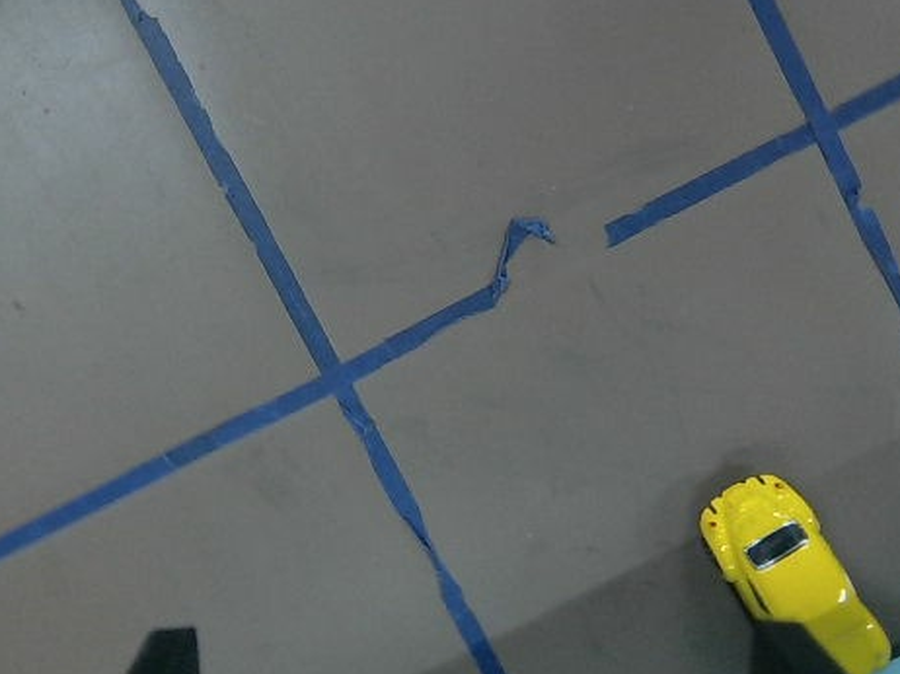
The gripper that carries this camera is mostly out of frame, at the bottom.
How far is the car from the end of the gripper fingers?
Roughly 0.267m
